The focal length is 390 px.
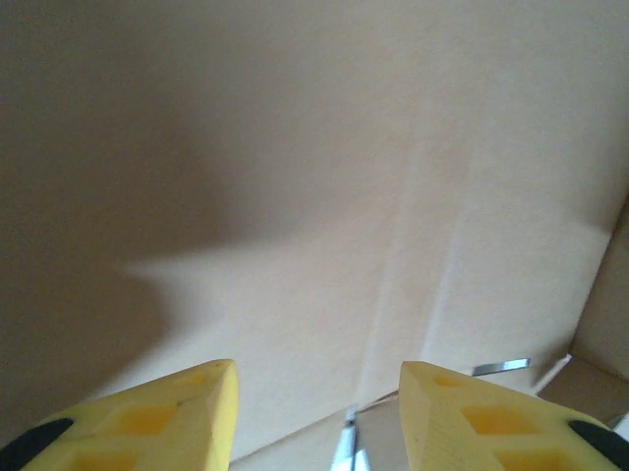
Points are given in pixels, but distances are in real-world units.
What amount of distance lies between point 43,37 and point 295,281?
0.306ft

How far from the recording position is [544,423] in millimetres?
64

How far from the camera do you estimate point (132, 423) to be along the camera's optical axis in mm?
70

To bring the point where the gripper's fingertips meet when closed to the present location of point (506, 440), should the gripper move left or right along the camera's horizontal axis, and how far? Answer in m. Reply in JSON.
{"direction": "right", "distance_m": 0.029}

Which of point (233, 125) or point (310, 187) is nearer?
point (233, 125)

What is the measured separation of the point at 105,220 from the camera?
3.53 inches

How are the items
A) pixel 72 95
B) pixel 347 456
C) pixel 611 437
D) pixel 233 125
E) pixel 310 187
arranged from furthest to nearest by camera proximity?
pixel 347 456, pixel 310 187, pixel 233 125, pixel 72 95, pixel 611 437

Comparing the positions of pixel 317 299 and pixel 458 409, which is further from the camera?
pixel 317 299

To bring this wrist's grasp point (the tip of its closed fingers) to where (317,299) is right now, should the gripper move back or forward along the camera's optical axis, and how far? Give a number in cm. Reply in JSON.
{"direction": "forward", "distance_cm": 5.1}

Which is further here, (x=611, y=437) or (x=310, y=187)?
(x=310, y=187)

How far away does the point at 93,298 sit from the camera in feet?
0.299

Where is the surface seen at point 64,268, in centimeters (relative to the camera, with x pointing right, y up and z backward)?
(-5.5, -0.7, -8.6)

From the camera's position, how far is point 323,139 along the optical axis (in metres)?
0.130

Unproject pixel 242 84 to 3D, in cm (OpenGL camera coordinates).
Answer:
(-2.0, 4.3, -10.8)

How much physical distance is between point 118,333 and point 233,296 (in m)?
0.034

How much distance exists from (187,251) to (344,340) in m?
0.082

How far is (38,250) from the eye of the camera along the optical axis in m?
0.082

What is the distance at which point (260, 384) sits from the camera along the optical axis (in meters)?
0.134

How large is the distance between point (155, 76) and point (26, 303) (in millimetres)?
58

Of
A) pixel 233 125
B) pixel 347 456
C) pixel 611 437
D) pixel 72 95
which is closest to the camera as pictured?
pixel 611 437

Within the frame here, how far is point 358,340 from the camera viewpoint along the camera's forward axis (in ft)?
0.551

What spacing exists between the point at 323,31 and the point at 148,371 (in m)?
0.113

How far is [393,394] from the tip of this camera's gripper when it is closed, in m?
0.122

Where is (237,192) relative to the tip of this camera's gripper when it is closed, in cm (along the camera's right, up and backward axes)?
(-2.3, 4.7, -2.0)

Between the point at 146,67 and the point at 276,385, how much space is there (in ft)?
0.356

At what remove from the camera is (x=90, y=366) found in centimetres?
9.4

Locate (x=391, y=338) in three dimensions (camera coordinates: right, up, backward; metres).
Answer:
(0.038, -0.048, -0.185)
